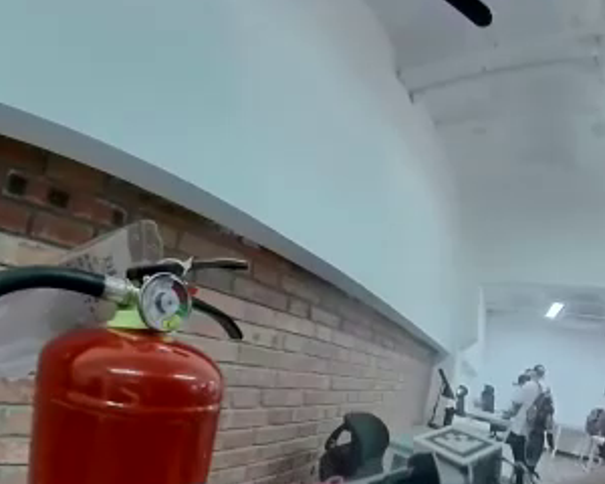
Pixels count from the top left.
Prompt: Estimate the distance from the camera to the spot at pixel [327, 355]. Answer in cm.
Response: Around 113.9 cm.

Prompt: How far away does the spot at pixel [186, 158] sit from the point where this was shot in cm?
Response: It's roughly 52.0 cm from the lens.

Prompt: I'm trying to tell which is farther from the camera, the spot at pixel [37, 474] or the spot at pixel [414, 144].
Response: I think the spot at pixel [414, 144].

